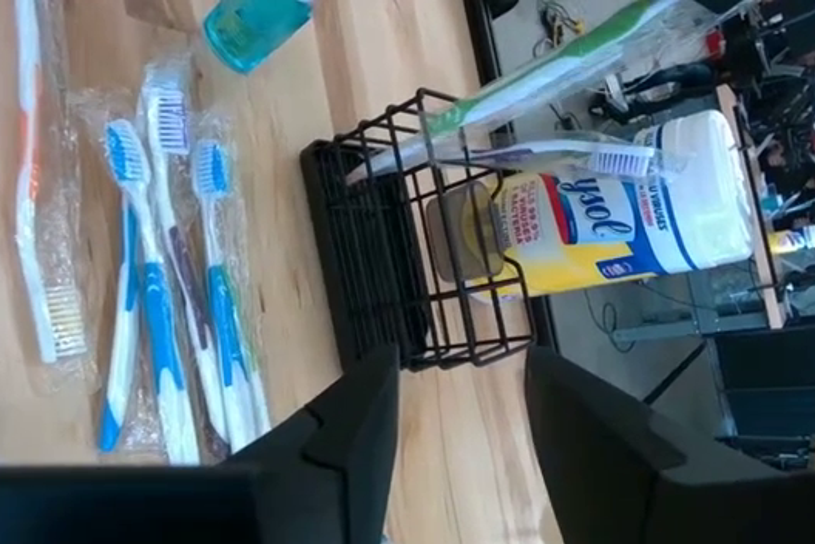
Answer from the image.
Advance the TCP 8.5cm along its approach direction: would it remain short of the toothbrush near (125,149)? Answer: yes
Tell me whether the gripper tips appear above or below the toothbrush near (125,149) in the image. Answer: below
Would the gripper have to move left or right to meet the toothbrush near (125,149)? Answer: left
